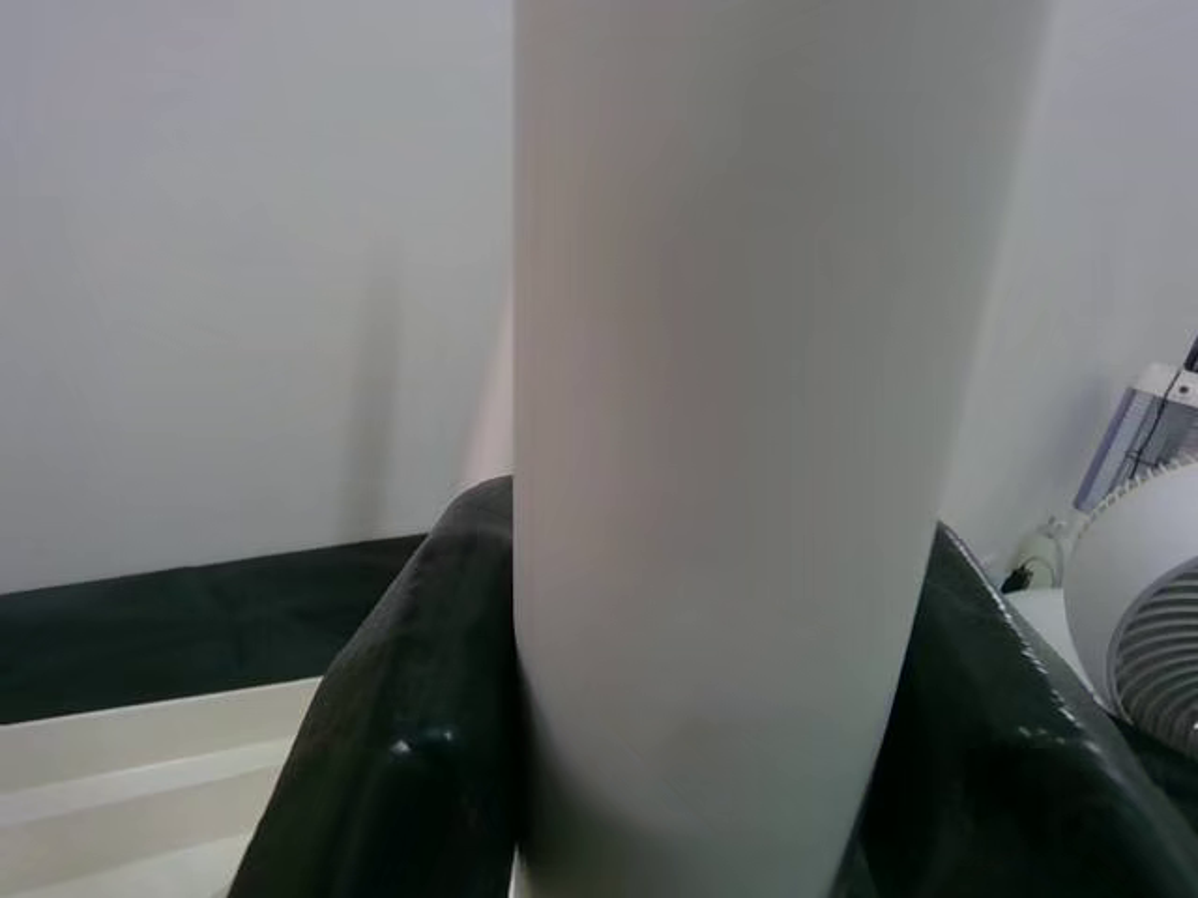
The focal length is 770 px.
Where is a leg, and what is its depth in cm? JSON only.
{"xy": [747, 429], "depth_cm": 5.3}
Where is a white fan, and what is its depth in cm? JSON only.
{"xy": [1133, 597], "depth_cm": 57.1}
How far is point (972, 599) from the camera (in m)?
0.064
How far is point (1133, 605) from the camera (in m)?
0.571
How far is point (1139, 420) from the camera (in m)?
1.081
